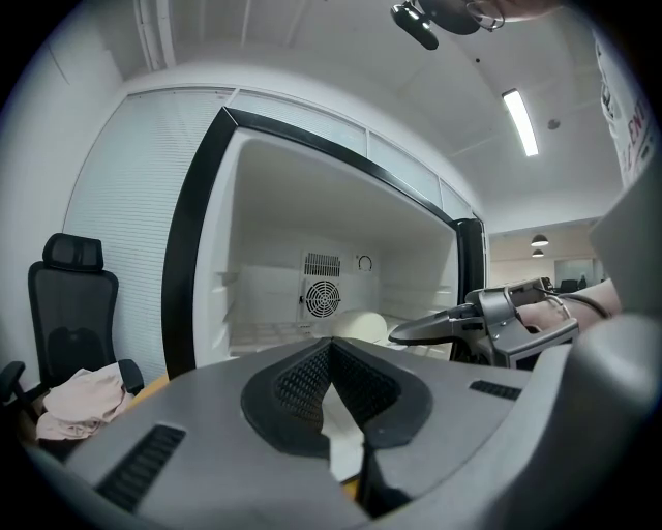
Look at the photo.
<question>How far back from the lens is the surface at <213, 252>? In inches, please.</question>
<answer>about 3in</answer>
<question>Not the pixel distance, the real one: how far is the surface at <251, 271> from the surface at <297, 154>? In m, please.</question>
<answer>about 0.22m</answer>
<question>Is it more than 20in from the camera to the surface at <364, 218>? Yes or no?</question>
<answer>no</answer>
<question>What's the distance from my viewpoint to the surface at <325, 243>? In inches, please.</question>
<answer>about 13in</answer>
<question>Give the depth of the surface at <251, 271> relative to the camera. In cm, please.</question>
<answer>about 26cm</answer>
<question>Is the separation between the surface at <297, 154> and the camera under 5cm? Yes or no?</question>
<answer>no</answer>
